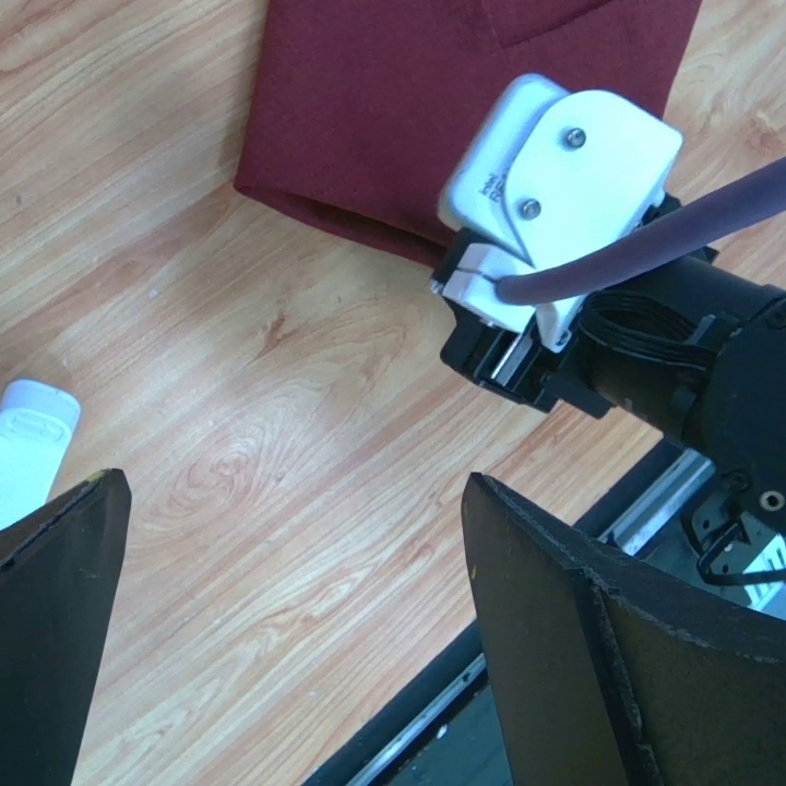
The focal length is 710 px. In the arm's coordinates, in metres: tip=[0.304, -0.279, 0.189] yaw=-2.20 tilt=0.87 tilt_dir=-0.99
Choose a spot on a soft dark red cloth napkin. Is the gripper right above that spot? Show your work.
Soft dark red cloth napkin: pixel (388, 72)
Spot straight below the gripper: (142, 411)
Error right in the picture ≈ 0.115 m
Error up in the picture ≈ 0.162 m
Picture right, in the arm's axes = (cos(yaw), sin(yaw)) = (cos(-2.20), sin(-2.20)) = (-0.589, -0.808)
Picture up, in the arm's axes = (-sin(yaw), cos(yaw)) = (0.808, -0.589)
Move = error right × picture right + error up × picture up = 0.115 × (-0.589, -0.808) + 0.162 × (0.808, -0.589) = (0.063, -0.188) m
Target = tip + move = (0.304, -0.279) + (0.063, -0.188) = (0.367, -0.467) m
Length of the move = √(0.063² + (-0.188)²) = 0.198 m
Lined up (within 0.02 m)? 0.198 ≥ 0.02, so no
